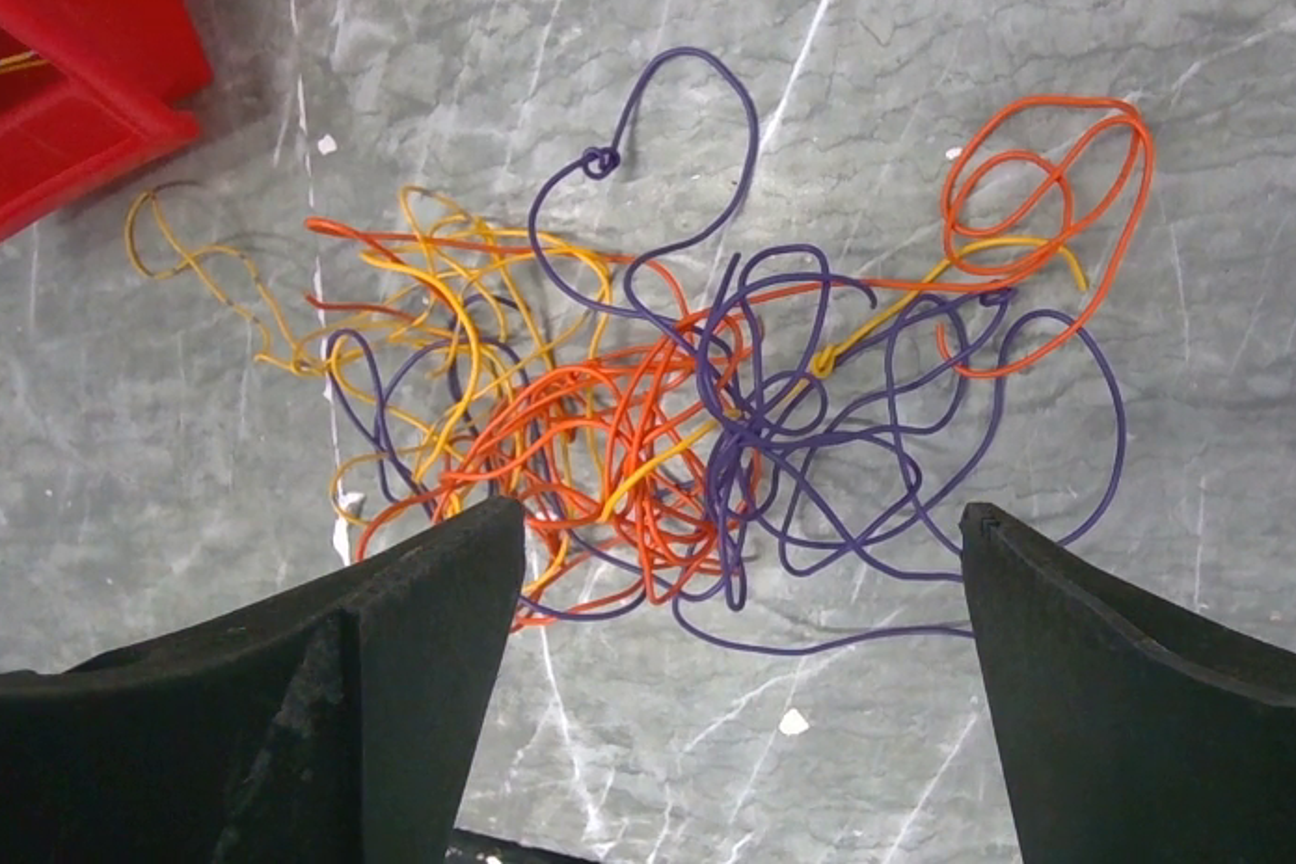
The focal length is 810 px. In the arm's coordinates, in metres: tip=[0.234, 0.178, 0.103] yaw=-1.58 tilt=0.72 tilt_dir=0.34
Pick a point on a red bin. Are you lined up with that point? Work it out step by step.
Red bin: at (71, 120)
Going straight down, the gripper lands at: (840, 420)
Gap right in the picture ~ -0.221 m
Gap up in the picture ~ 0.085 m
Picture right, in the arm's axes = (cos(yaw), sin(yaw)) = (cos(-1.58), sin(-1.58)) = (-0.009, -1.000)
Picture up, in the arm's axes = (-sin(yaw), cos(yaw)) = (1.000, -0.009)
Move = gap right * picture right + gap up * picture up = -0.221 * (-0.009, -1.000) + 0.085 * (1.000, -0.009) = (0.087, 0.220) m
Target = tip + move = (0.234, 0.178) + (0.087, 0.220) = (0.321, 0.398) m
Length of the move = sqrt(0.087**2 + 0.220**2) = 0.237 m
Lined up (within 0.02 m)? 0.237 >= 0.02, so no
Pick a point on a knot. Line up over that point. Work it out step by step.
Knot: at (604, 157)
Going straight down, the gripper lands at: (840, 420)
Gap right in the picture ~ -0.070 m
Gap up in the picture ~ 0.074 m
Picture right, in the arm's axes = (cos(yaw), sin(yaw)) = (cos(-1.58), sin(-1.58)) = (-0.009, -1.000)
Picture up, in the arm's axes = (-sin(yaw), cos(yaw)) = (1.000, -0.009)
Move = gap right * picture right + gap up * picture up = -0.070 * (-0.009, -1.000) + 0.074 * (1.000, -0.009) = (0.075, 0.069) m
Target = tip + move = (0.234, 0.178) + (0.075, 0.069) = (0.309, 0.247) m
Length of the move = sqrt(0.075**2 + 0.069**2) = 0.102 m
Already lined up (within 0.02 m)? 0.102 >= 0.02, so no
